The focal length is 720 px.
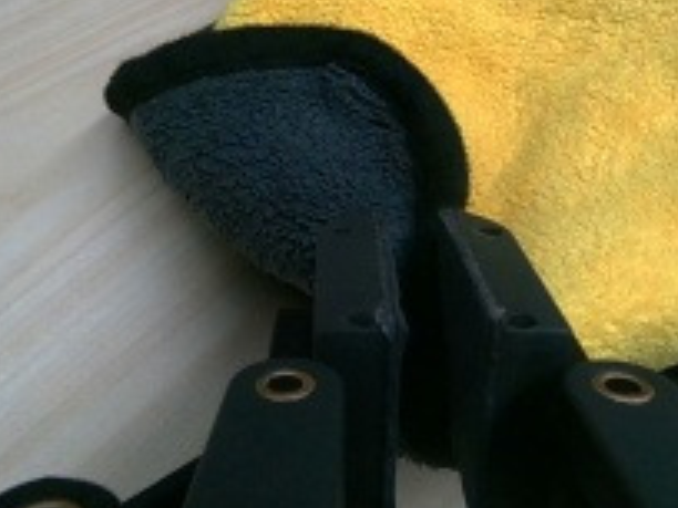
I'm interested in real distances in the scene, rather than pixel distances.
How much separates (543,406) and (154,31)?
0.172 metres

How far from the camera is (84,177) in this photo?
7.03 inches

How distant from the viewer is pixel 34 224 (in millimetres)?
169

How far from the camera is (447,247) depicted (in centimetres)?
9.8

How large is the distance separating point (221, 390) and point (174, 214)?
0.154 ft

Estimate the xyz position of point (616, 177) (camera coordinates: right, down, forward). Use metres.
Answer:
(0.057, -0.016, 0.148)

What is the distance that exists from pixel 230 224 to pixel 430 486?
0.069 m

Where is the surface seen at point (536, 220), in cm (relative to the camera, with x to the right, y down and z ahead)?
(3.9, -0.7, 14.2)

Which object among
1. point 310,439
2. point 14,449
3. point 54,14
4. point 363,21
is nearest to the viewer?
point 310,439

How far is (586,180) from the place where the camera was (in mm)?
147

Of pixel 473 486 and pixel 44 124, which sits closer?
pixel 473 486

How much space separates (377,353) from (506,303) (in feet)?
0.051

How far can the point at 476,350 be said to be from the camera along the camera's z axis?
82 millimetres

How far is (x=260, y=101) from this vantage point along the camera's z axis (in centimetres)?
15.3

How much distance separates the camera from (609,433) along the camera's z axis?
6.4 cm

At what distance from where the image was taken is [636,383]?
0.236 feet

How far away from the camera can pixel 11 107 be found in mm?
186

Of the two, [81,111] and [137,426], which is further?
[81,111]

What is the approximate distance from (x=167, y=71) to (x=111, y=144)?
0.034 meters

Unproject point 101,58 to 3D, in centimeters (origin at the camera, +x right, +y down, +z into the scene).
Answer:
(-6.7, -5.5, 20.0)

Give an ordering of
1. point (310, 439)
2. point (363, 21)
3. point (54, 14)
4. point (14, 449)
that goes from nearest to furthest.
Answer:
point (310, 439), point (14, 449), point (363, 21), point (54, 14)

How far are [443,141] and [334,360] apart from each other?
0.072 meters

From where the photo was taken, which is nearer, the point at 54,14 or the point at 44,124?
the point at 44,124
